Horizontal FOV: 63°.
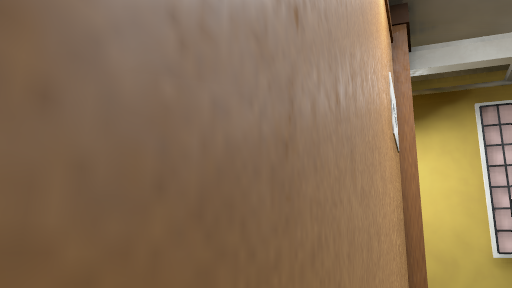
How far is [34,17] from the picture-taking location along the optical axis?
11.6 centimetres

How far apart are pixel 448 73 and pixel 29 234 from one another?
4.082 metres

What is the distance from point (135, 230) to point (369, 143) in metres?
0.839

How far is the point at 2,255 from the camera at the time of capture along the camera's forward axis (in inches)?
3.99

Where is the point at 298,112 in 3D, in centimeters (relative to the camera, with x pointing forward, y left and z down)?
(37.4, -3.8, -2.8)

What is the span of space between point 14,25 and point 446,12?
3120 mm

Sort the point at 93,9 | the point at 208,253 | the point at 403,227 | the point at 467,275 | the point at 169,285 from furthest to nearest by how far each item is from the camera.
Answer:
the point at 467,275 → the point at 403,227 → the point at 208,253 → the point at 169,285 → the point at 93,9

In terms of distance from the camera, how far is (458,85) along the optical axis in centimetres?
364.7

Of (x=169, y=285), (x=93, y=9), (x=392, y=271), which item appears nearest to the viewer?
(x=93, y=9)

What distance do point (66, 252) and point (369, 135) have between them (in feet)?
2.905

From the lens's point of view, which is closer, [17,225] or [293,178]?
[17,225]

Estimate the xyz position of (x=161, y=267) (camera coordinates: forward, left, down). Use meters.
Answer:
(0.162, 0.037, 0.048)

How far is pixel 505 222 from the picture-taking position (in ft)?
10.762

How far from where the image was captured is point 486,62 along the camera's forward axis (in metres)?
2.883

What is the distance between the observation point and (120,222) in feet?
0.466

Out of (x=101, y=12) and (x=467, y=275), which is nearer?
(x=101, y=12)

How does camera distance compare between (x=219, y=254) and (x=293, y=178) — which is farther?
(x=293, y=178)

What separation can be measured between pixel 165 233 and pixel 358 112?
0.670 metres

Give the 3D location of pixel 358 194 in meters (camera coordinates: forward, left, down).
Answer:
(0.701, -0.172, 0.085)

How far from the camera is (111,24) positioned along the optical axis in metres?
0.146

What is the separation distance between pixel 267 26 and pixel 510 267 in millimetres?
3720

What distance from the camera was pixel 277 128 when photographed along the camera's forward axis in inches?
12.33

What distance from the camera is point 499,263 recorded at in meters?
3.305
